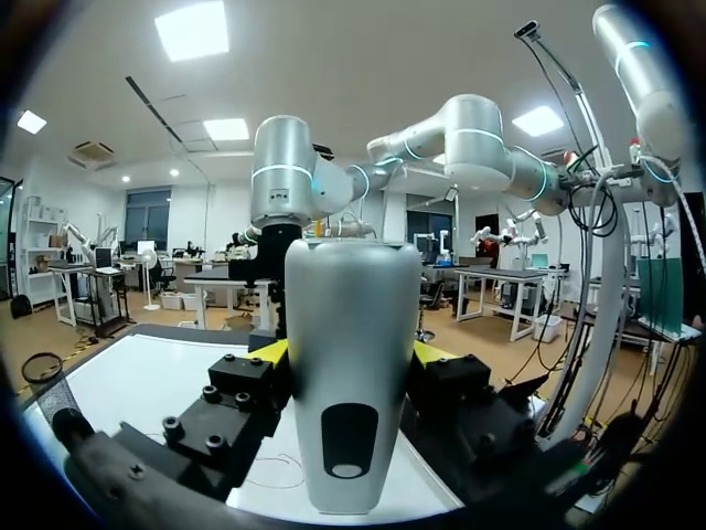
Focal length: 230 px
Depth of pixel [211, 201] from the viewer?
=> Pixel [211, 201] appears at a camera distance of 14.6 feet.
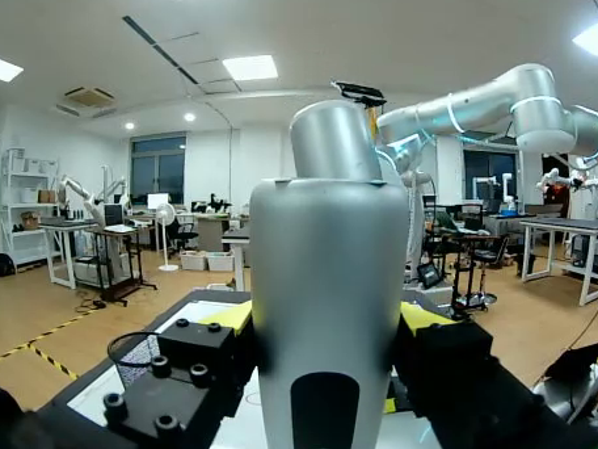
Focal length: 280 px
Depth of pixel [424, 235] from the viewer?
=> Pixel [424, 235] appears at a camera distance of 7.4 feet.
